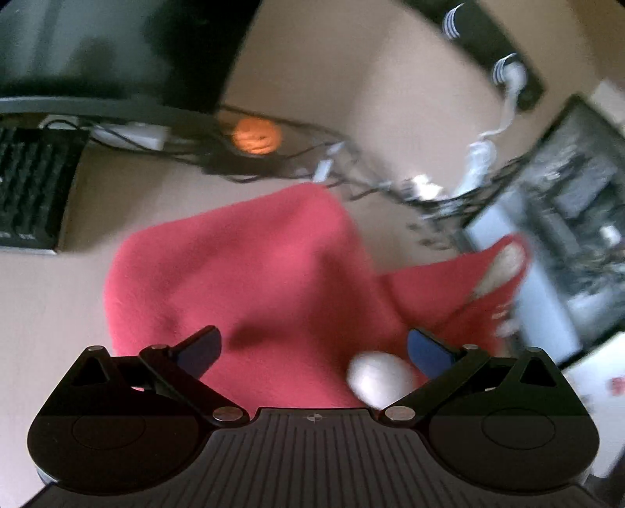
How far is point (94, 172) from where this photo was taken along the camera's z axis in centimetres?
24.3

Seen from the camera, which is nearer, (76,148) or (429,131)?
(76,148)

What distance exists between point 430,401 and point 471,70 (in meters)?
0.49

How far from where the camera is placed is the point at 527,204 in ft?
1.37

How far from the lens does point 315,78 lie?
1.099 feet

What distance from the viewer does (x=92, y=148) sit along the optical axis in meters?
0.26

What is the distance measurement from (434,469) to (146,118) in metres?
0.28

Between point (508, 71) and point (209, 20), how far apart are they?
0.41m

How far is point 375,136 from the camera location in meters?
0.43

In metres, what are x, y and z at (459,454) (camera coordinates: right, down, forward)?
(0.029, 0.041, 0.043)

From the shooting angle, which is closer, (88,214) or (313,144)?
(88,214)

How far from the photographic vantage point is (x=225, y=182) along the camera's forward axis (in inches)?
13.23

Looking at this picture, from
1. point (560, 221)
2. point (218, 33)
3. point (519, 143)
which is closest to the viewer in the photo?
point (218, 33)

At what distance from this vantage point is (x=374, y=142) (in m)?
0.44

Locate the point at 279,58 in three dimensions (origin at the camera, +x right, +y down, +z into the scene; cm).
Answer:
(-4.4, -24.0, 30.1)

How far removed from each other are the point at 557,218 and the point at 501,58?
277 millimetres

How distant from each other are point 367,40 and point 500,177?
0.37m

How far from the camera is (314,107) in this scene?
37.0cm

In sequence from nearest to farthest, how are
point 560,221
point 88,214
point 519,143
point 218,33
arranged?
point 218,33, point 88,214, point 560,221, point 519,143

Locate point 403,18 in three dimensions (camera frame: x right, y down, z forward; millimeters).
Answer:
(116, -308, 277)

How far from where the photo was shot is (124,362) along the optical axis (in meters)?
0.08

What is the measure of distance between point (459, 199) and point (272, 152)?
398 millimetres

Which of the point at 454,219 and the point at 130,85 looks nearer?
the point at 130,85
